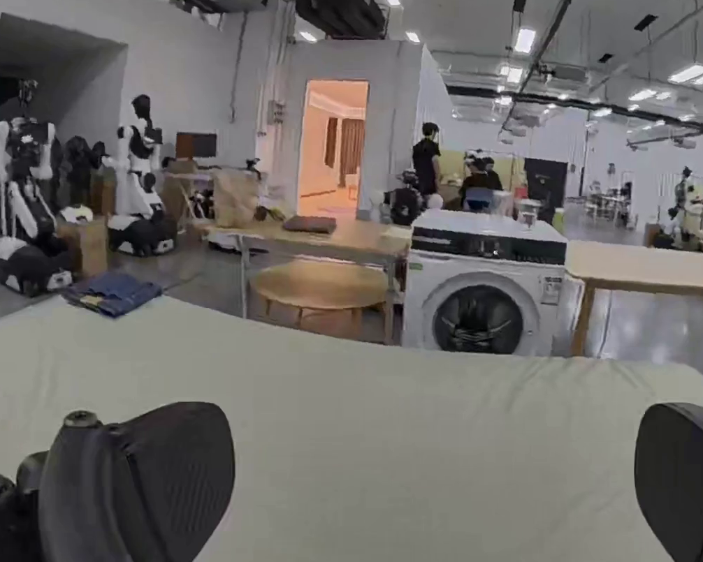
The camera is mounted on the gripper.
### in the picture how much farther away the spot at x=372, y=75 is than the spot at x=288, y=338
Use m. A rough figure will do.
4.7

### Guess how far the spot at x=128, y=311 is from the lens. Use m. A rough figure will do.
1.1

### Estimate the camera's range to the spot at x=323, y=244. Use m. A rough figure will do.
1.6

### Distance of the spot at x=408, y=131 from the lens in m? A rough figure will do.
6.0

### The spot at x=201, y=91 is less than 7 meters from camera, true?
yes

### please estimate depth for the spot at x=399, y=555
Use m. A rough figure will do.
0.5

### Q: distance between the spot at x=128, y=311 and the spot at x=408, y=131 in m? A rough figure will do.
5.7

